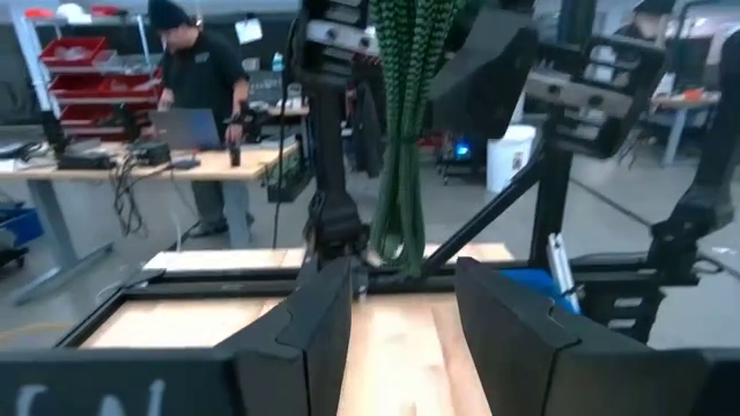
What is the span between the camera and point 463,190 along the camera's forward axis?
12.257 ft

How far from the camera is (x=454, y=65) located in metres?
0.159

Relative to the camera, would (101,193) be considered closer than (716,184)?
No

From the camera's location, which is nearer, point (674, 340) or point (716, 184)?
point (716, 184)

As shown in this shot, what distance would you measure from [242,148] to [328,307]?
219.4 cm

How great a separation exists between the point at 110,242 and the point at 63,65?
221.7cm

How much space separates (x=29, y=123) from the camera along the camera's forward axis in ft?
13.364

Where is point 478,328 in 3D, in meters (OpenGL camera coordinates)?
(0.025, -0.028, -0.090)

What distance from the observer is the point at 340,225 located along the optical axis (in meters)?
0.601

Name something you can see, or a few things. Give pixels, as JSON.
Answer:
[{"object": "hanging cable", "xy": [407, 128]}]

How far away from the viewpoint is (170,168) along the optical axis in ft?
5.808

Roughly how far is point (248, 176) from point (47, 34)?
3.970 m

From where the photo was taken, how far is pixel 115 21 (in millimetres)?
3810

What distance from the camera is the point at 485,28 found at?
17.1 cm

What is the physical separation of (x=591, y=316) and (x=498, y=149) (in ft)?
9.923

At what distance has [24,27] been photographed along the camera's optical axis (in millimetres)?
3794

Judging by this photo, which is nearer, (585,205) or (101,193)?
(585,205)

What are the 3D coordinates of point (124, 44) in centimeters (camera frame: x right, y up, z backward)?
(-261.2, 175.1, -388.5)
